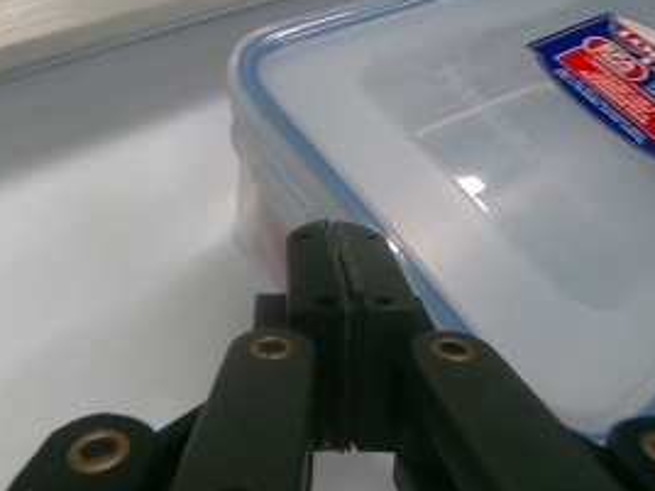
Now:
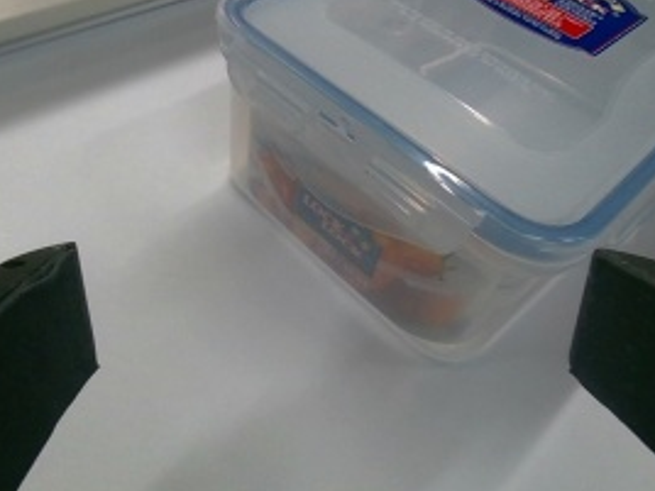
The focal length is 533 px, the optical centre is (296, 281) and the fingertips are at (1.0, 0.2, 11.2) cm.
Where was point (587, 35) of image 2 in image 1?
out of view
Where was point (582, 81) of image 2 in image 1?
out of view
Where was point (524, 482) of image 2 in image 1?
out of view
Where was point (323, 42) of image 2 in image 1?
[353, 121]
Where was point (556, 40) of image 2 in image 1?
[637, 144]
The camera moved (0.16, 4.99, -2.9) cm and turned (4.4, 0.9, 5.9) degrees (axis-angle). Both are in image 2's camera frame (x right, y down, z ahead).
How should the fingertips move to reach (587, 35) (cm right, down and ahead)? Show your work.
Match in image 1: out of view, so can't triangulate
Depth: about 17.6 cm
Right of the camera: about 9.8 cm
Down from the camera: about -8.2 cm
Offset = (right, down, depth) - fingertips = (9.8, -8.2, 17.6) - (1.0, 0.2, 11.2) = (8.8, -8.4, 6.4) cm
Would closing now pinch that exact spot? no
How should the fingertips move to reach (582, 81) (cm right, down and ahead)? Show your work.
Match in image 1: out of view, so can't triangulate
Depth: about 15.9 cm
Right of the camera: about 8.7 cm
Down from the camera: about -6.0 cm
Offset = (right, down, depth) - fingertips = (8.7, -6.0, 15.9) - (1.0, 0.2, 11.2) = (7.7, -6.2, 4.7) cm
Would closing now pinch that exact spot? no
